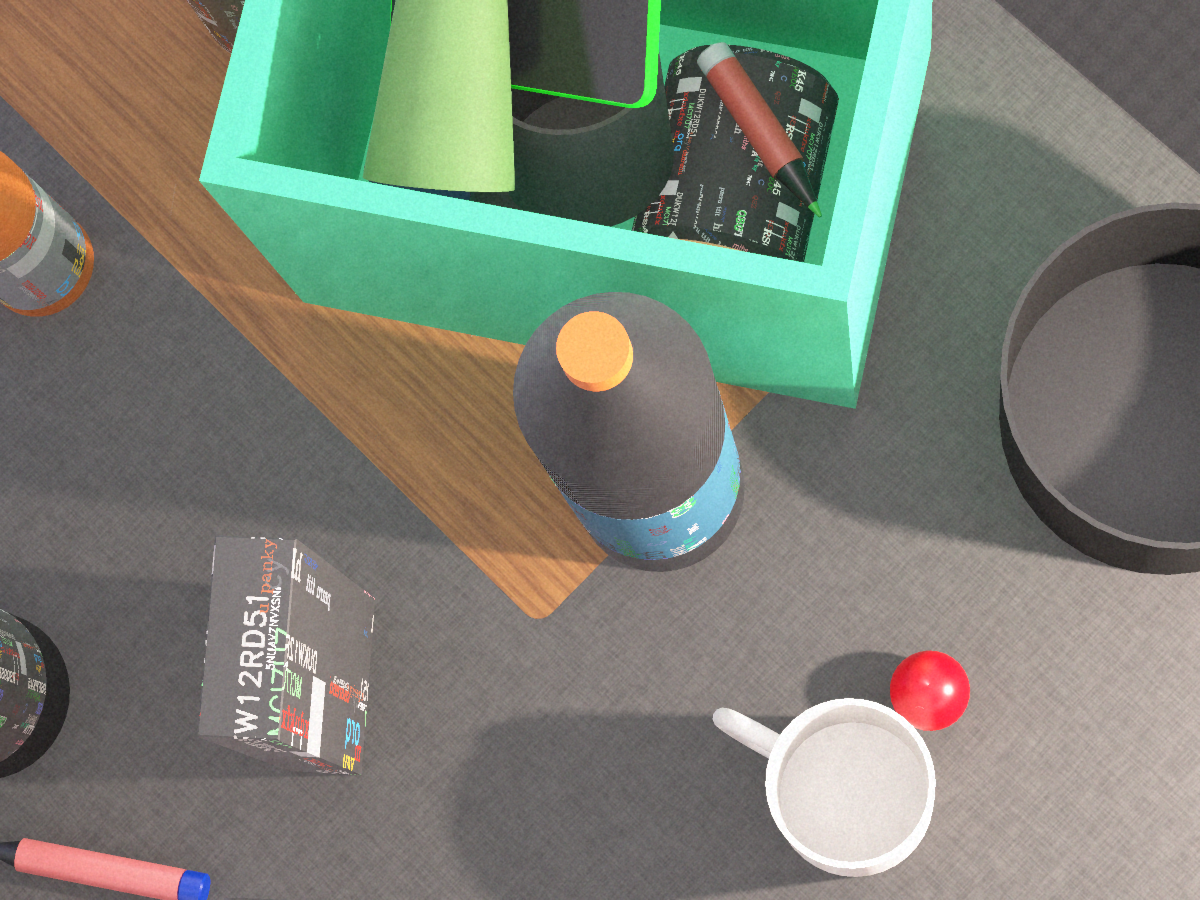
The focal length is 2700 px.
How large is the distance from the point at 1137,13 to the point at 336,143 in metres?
1.21

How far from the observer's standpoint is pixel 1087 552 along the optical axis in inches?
53.61

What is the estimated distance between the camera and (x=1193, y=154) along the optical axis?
7.802ft

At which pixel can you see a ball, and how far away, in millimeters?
[930,690], 1328 millimeters

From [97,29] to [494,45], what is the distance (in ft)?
1.13

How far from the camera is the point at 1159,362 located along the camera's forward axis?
1.38 meters

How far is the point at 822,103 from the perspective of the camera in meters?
1.36

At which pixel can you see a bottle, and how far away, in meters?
(632, 429), 1.140 meters

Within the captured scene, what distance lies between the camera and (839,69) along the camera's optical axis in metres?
1.43

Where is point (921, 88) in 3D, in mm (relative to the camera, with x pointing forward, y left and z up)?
(1422, -169, 190)

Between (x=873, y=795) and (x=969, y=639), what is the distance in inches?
3.67

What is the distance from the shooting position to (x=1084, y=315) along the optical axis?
4.569 feet

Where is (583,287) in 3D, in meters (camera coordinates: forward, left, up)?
(1.269, 0.008, 0.076)

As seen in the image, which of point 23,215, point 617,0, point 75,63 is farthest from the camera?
point 75,63

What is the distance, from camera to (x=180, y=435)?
4.717ft

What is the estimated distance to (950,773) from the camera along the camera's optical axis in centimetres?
135.8

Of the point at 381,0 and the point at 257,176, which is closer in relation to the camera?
the point at 257,176

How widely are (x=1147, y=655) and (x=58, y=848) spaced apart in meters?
0.56

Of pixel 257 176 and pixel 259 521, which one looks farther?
pixel 259 521
